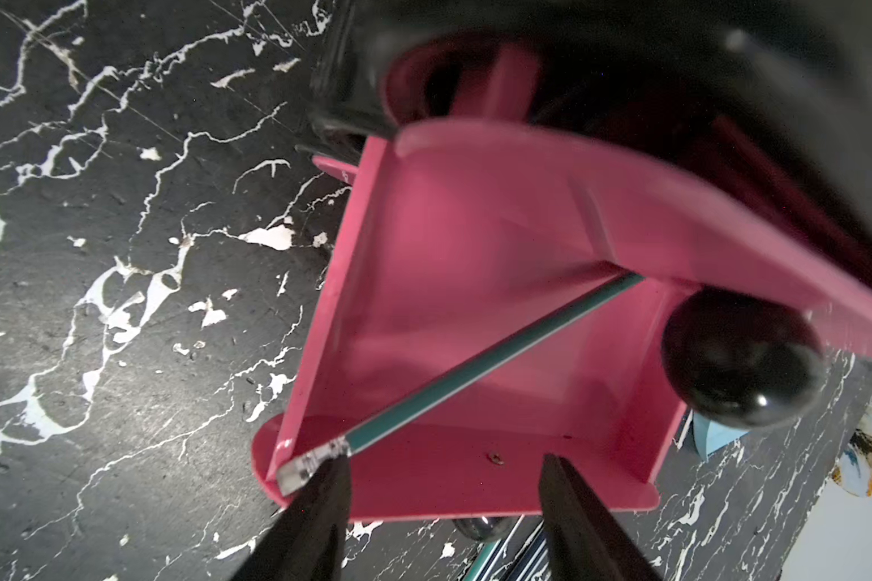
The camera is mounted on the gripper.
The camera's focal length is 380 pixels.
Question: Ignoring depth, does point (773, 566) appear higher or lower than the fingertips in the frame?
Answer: lower

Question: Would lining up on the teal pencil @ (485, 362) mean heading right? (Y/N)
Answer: Y

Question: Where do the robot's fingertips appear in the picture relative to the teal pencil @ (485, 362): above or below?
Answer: below

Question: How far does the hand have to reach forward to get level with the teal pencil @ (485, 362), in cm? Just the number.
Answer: 3.8

